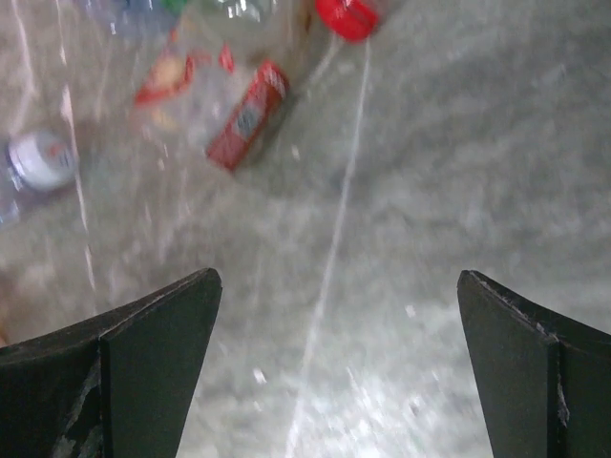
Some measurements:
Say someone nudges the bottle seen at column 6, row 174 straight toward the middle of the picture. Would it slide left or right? Right.
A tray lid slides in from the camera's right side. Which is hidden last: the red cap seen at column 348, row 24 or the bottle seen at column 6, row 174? The bottle.
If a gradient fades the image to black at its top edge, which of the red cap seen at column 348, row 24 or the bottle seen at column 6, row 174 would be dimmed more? The red cap.
